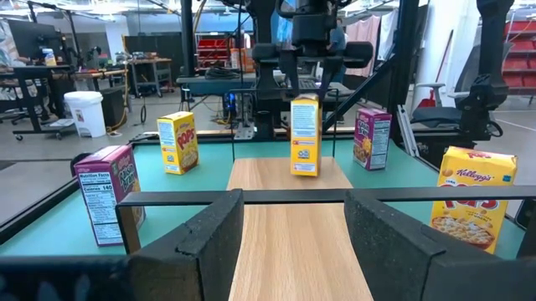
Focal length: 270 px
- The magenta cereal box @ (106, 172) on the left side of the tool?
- yes
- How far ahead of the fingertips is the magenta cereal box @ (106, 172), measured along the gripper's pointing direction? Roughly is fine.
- 21 cm
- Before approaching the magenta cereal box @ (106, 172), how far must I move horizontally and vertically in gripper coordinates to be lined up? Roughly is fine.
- 21 cm left, 8 cm down
